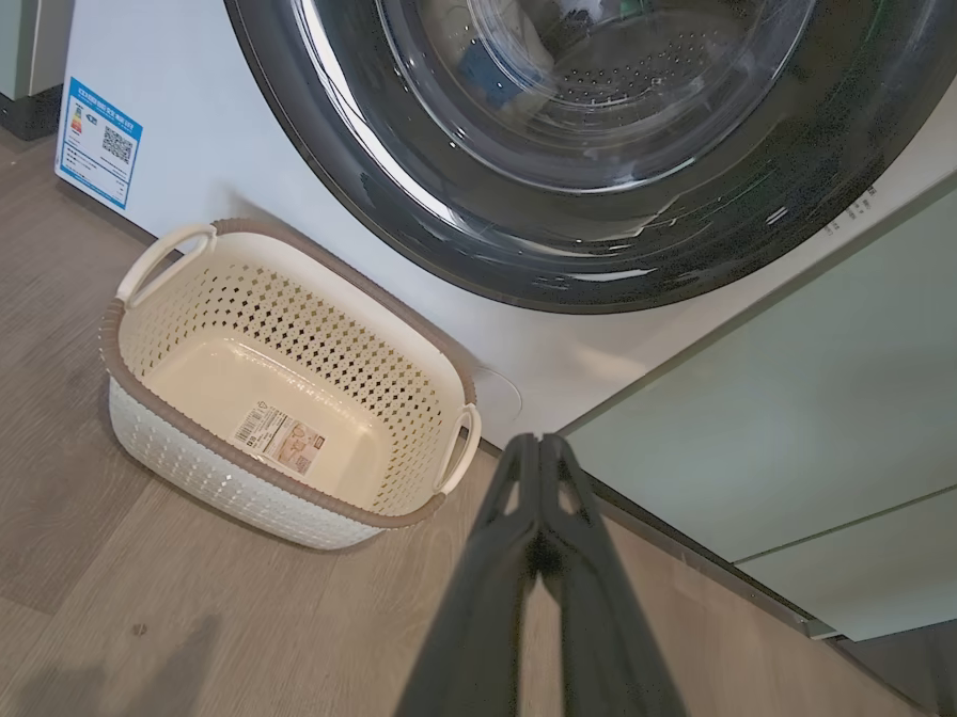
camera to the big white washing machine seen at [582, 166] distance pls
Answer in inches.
around 16.9 in
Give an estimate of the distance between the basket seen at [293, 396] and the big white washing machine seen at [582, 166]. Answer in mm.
around 389 mm
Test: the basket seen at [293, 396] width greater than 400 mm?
no
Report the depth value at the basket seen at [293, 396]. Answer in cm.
around 57.2 cm
